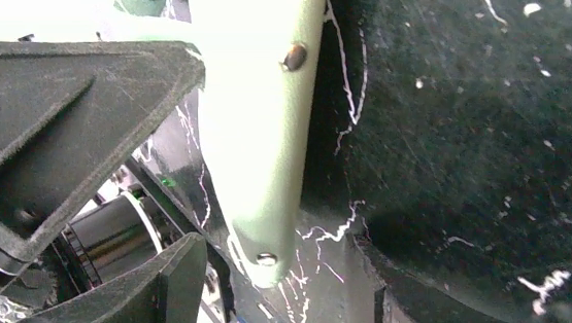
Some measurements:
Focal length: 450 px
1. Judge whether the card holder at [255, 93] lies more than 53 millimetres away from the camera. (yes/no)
yes
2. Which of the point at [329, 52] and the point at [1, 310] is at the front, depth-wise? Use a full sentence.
For the point at [329, 52] versus the point at [1, 310], closer to the camera is the point at [329, 52].
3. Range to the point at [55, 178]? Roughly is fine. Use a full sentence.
The point at [55, 178] lies at roughly 134 millimetres from the camera.
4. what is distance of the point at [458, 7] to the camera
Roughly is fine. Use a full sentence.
Along the camera's viewing axis, the point at [458, 7] is 88 millimetres out.
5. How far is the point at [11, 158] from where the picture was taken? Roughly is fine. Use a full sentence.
From where the picture was taken, the point at [11, 158] is about 129 millimetres away.
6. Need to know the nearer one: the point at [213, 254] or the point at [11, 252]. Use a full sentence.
Weighing the point at [213, 254] against the point at [11, 252] for camera distance, the nearer is the point at [11, 252].
